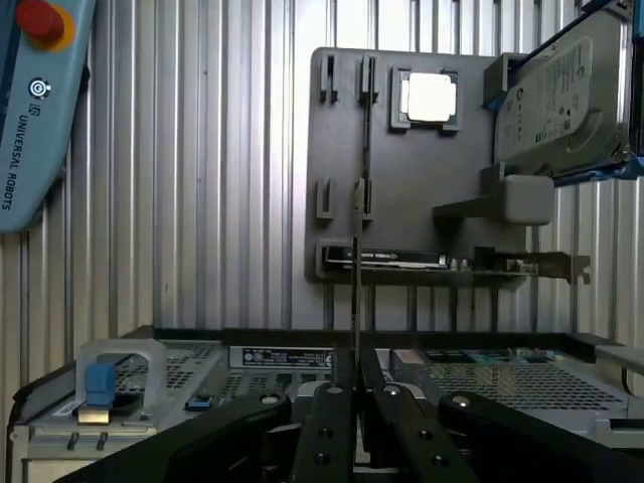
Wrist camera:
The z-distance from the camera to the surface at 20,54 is 12.3 inches.
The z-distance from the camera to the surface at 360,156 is 14.3 inches.
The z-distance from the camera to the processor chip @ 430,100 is 13.8 inches.
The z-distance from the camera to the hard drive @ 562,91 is 10.7 inches.
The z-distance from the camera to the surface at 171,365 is 11.4 inches.
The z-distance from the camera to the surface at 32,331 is 14.0 inches.
